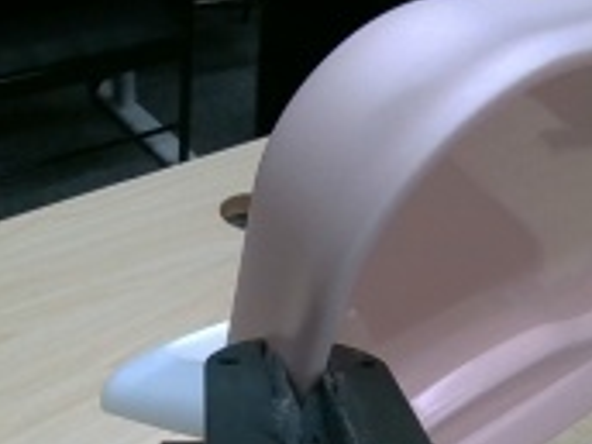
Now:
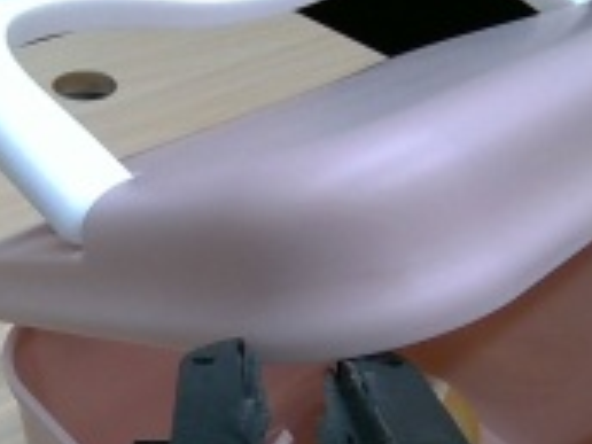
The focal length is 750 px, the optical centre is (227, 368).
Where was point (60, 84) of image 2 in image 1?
[225, 207]
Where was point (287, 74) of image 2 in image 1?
hidden
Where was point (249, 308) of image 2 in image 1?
moved
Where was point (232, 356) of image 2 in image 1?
on the gripper
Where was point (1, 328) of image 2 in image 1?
out of view
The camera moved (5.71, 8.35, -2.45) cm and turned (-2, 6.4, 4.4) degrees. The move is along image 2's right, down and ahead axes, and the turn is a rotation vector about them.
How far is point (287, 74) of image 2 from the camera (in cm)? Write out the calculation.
In image 1: hidden, so can't triangulate
Depth by eye ≈ 61.9 cm
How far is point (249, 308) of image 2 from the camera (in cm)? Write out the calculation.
In image 1: it moved, so can't triangulate
Depth by eye ≈ 10.2 cm
